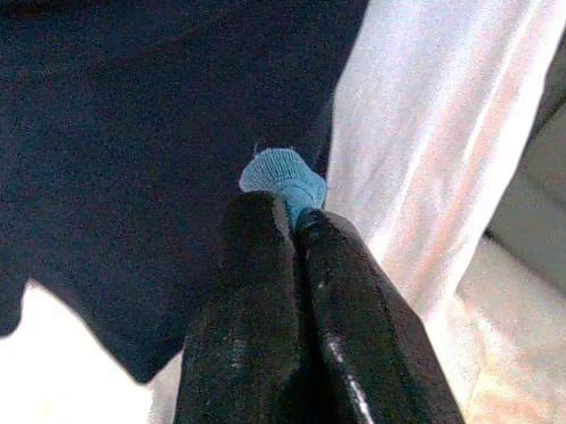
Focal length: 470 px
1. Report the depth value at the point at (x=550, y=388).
about 82.5 cm
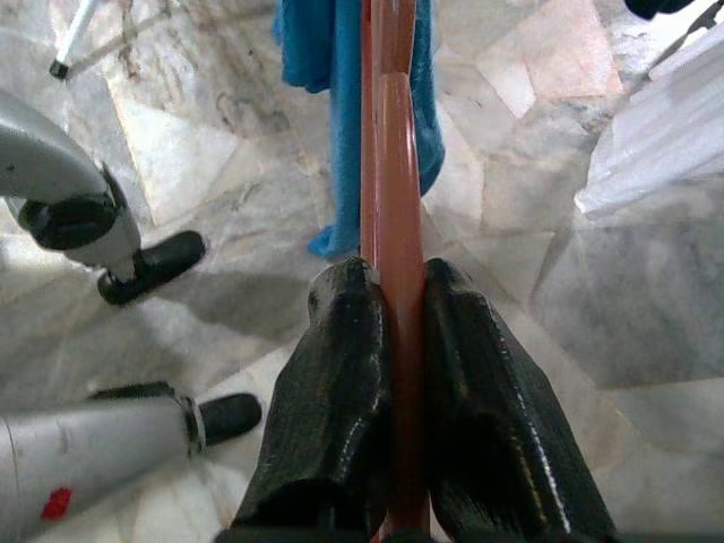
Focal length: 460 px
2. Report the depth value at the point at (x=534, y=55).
about 94.3 cm
